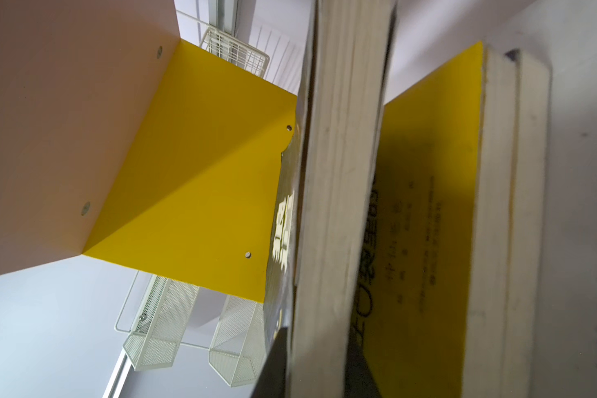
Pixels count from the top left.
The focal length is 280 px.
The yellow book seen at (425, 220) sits 59 mm from the gripper's fingertips.
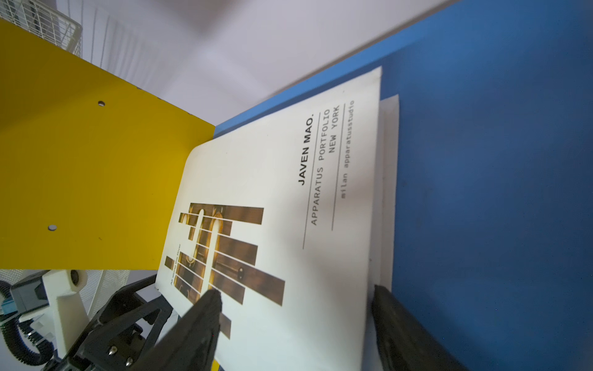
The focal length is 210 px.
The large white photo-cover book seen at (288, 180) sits 64 mm from the gripper's fingertips.
